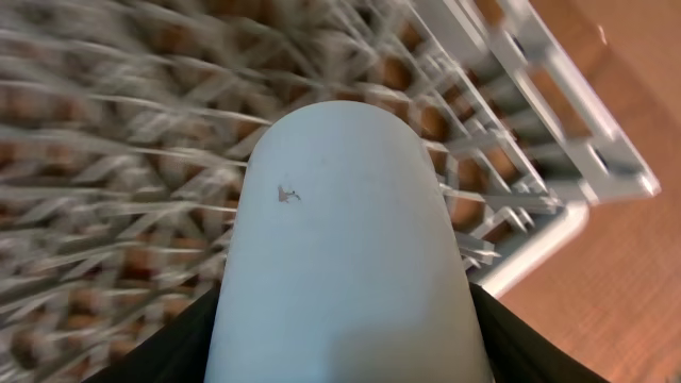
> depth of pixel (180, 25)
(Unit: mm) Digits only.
278
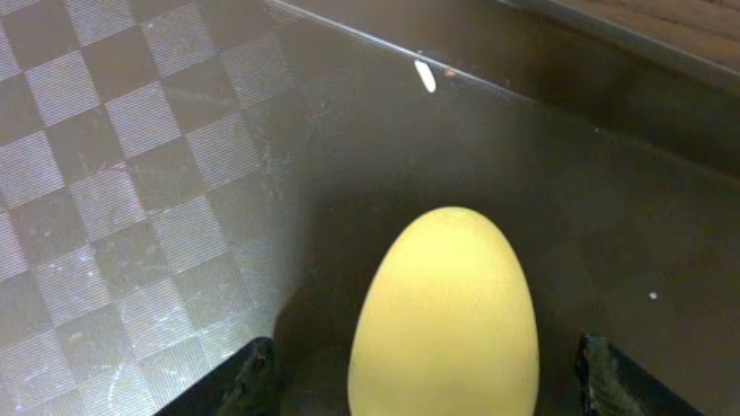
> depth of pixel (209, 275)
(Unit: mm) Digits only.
106
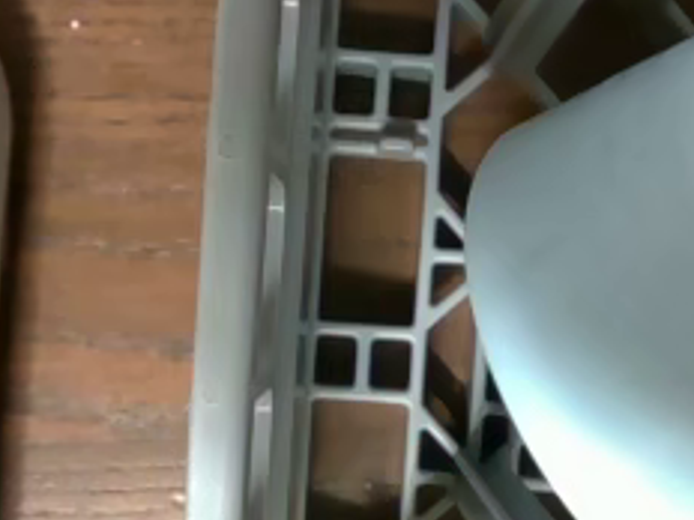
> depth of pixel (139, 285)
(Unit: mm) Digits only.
257
